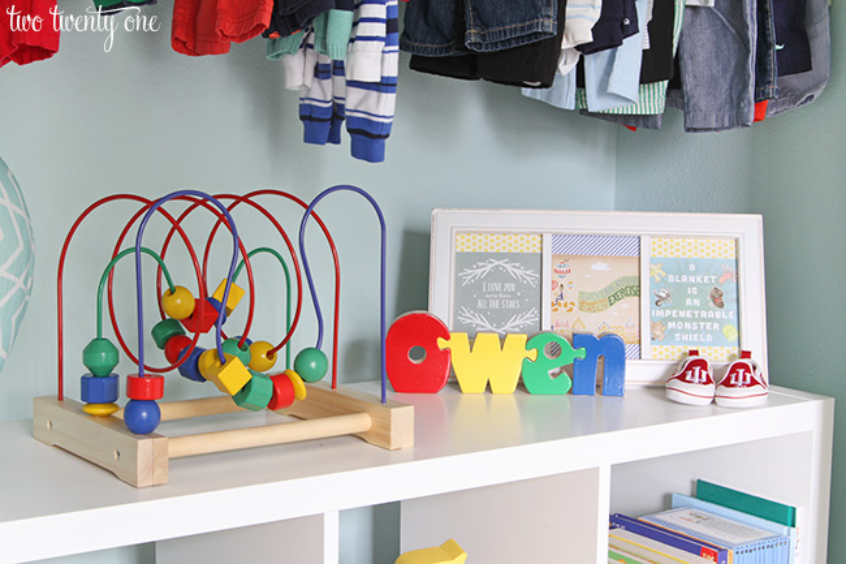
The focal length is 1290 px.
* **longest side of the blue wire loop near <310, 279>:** 0.8 ft
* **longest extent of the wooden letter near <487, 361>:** 0.4 ft
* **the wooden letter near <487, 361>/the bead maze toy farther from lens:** The wooden letter
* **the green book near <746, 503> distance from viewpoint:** 6.3 ft
